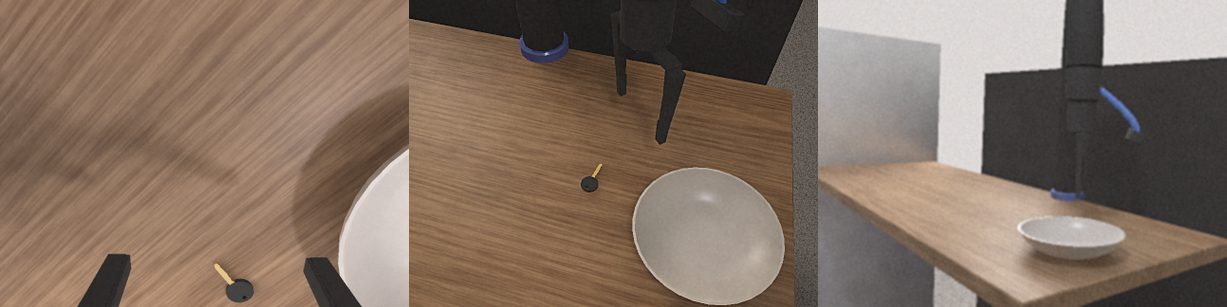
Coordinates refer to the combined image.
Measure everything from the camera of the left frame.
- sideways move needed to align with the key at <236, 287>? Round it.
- 2 cm right.
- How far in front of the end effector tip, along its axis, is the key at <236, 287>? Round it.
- Around 6 cm.
